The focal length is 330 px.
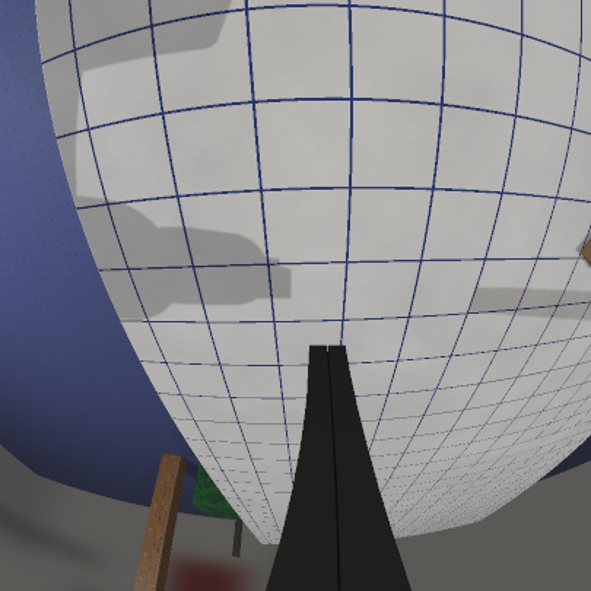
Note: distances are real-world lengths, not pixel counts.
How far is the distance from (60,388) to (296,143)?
2.455 meters

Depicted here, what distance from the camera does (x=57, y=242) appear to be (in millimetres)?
1128

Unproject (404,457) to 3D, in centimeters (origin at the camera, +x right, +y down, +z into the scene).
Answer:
(10.4, 15.5, 28.2)

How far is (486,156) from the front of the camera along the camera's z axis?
0.370ft

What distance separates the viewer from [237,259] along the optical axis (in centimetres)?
14.5

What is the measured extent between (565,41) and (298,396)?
0.242 m

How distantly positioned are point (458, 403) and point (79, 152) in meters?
0.281

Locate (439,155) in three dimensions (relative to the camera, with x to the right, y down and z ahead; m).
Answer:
(0.057, -0.054, 0.114)

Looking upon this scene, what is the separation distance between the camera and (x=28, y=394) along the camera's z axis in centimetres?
196.4

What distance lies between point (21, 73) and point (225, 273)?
129.8cm

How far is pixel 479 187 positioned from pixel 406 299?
65mm

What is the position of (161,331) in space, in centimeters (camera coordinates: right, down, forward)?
(-7.5, 2.1, 17.6)

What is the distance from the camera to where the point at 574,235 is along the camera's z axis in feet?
0.438

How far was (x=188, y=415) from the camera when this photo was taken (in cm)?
23.2

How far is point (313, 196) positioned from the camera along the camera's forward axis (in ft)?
0.416

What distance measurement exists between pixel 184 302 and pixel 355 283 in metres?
0.084

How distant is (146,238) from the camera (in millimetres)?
139

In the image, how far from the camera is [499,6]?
7.3cm
